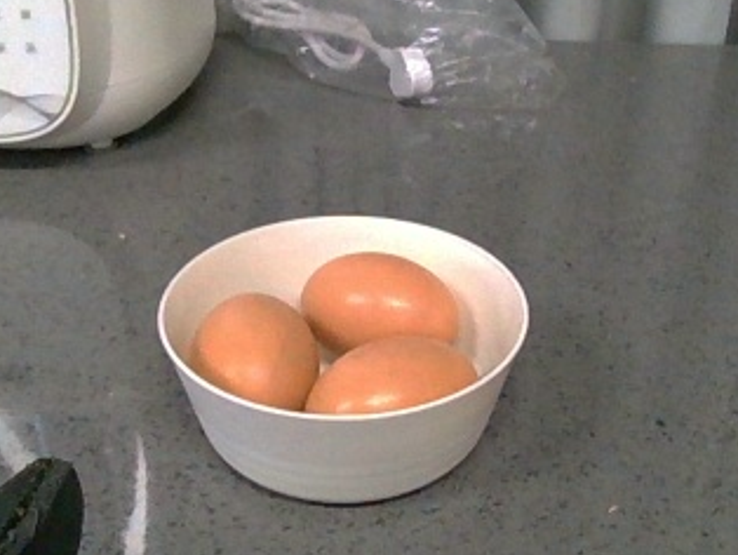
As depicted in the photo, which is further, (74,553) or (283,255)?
(283,255)

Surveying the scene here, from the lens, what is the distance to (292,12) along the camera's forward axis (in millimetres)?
665

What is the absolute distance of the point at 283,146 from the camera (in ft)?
1.73

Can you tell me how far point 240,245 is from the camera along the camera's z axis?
1.093 feet

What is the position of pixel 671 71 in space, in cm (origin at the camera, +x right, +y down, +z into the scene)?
(20.9, -14.3, 64.8)

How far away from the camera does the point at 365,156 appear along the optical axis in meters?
0.52

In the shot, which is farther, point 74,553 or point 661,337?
point 661,337

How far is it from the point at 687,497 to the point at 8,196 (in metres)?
0.35

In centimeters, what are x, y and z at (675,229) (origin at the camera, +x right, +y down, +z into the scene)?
(14.7, -2.3, 44.8)

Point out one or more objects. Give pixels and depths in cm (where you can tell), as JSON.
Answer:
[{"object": "round white bowl", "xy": [344, 431], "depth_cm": 25.7}, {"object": "crumpled clear plastic bag", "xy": [377, 41]}]

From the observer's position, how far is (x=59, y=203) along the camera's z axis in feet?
1.52

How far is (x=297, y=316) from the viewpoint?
0.31m

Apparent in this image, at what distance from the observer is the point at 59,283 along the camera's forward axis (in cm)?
39.9

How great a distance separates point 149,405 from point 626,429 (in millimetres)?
166

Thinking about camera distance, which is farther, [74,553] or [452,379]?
[452,379]

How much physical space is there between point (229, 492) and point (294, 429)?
49mm

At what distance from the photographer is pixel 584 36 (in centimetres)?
71.9

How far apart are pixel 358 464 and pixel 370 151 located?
0.925ft
